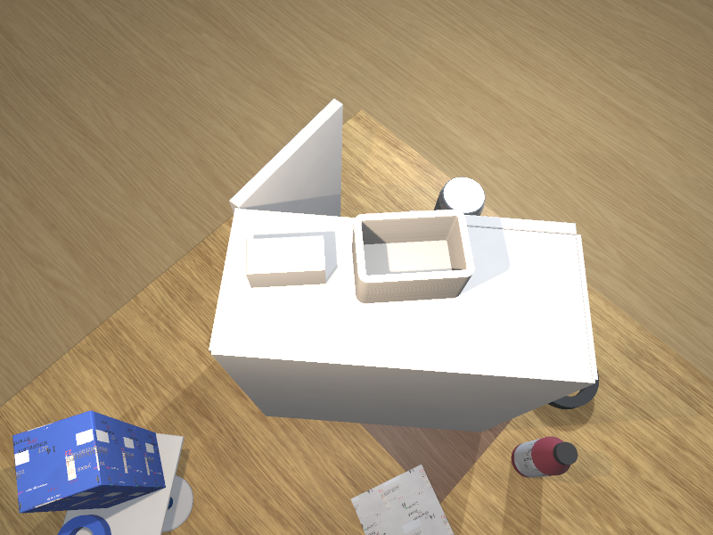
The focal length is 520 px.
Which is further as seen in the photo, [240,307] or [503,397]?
[503,397]

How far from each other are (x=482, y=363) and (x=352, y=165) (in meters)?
0.68

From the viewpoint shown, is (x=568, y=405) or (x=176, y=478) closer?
(x=176, y=478)

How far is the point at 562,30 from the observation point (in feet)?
7.01

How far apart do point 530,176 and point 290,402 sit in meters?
1.42

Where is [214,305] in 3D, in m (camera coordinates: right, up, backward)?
(-0.263, -0.070, -0.963)

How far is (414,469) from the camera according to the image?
853mm

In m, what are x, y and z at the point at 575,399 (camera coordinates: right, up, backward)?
(0.376, -0.227, -0.894)

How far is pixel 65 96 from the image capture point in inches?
75.00

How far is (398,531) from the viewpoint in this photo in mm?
815

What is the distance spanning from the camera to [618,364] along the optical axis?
948 mm

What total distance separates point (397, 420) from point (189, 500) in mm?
352

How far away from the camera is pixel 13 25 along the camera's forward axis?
2.03m

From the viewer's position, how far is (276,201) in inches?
24.82

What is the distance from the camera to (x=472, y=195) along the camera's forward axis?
37.38 inches

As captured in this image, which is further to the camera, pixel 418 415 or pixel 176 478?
pixel 176 478

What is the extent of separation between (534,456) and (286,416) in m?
0.40
